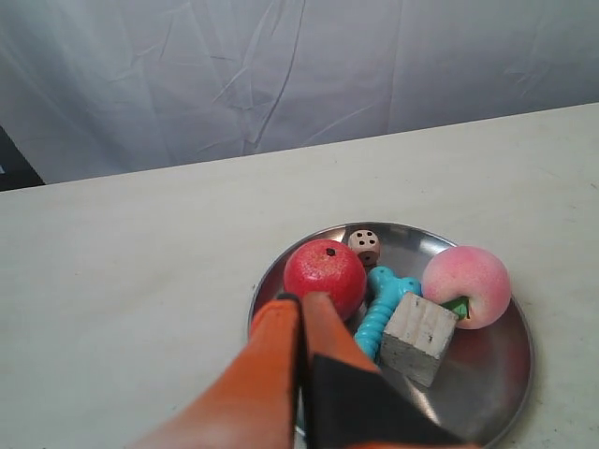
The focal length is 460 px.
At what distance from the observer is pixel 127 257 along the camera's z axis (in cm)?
53.4

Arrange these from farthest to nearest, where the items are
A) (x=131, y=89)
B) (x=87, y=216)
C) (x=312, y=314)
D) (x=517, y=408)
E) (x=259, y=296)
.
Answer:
(x=131, y=89)
(x=87, y=216)
(x=259, y=296)
(x=517, y=408)
(x=312, y=314)

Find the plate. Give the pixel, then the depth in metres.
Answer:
(473, 369), 0.425 metres

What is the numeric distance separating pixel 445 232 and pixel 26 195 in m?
0.545

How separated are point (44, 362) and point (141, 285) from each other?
0.369 ft

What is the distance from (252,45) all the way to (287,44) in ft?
0.193

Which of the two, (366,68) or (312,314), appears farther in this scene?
(366,68)

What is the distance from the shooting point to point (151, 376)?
0.424m

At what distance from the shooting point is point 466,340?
1.467 feet

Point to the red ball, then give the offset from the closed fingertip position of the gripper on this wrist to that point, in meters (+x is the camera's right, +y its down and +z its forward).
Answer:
[325, 270], offset (0.024, 0.030, 0.305)

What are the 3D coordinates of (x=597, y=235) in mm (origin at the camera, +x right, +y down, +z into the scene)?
(357, 37, 555)

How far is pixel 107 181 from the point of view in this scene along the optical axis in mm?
641

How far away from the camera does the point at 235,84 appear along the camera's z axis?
30.62 inches

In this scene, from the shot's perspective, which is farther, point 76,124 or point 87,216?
point 76,124

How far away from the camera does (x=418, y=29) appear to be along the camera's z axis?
782 millimetres

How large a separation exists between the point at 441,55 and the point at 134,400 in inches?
28.46

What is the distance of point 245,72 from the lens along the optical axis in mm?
769

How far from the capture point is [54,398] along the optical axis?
1.345 ft

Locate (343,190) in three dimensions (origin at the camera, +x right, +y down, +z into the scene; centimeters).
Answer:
(6.3, -1.9, 62.5)
